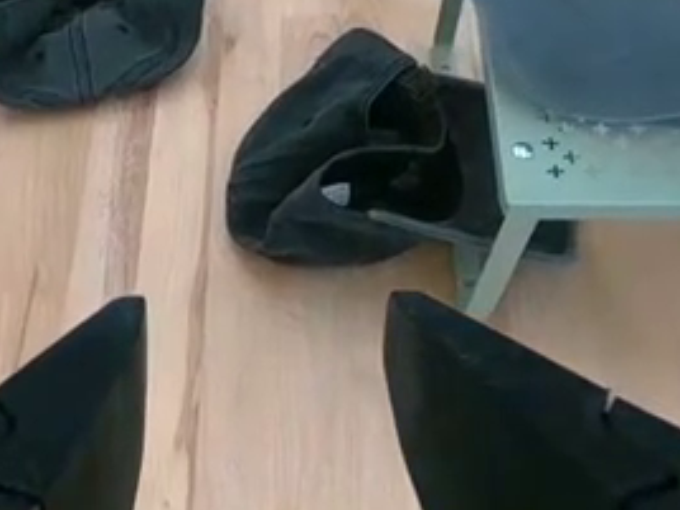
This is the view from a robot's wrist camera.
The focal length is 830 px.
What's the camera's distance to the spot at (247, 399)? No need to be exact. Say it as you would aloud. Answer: fifty centimetres
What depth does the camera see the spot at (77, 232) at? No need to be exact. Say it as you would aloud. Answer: fifty-six centimetres
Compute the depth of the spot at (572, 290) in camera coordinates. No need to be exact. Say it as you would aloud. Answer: fifty-four centimetres
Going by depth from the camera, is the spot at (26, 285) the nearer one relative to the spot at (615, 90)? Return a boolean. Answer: false
